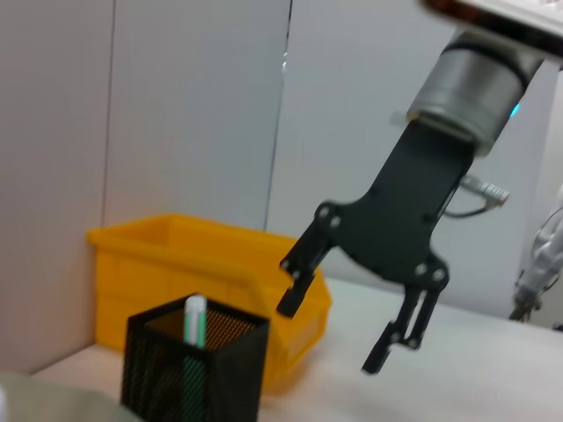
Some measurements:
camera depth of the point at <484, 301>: 81.8 cm
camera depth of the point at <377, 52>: 81.6 cm
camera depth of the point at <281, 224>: 90.7 cm
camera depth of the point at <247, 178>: 82.2 cm
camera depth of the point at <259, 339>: 37.0 cm
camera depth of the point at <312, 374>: 54.2 cm
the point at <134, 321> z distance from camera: 35.3 cm
